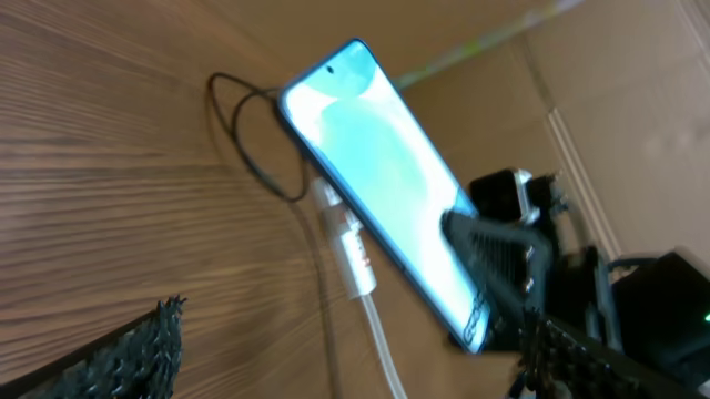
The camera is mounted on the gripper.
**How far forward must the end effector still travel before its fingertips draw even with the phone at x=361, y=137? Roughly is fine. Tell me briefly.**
9 centimetres from the fingertips.

